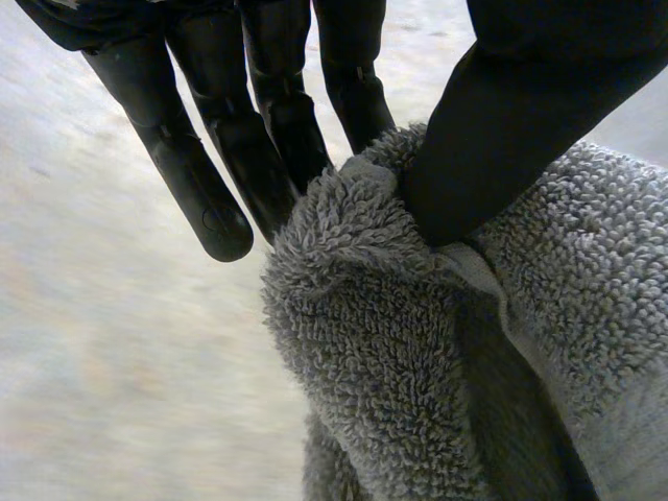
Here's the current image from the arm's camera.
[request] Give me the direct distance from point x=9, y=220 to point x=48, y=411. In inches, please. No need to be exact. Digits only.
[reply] 10
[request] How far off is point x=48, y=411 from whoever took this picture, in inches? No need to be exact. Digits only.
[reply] 20
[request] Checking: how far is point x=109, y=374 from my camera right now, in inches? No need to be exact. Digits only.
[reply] 21
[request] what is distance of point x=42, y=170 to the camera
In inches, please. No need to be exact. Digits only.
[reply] 23
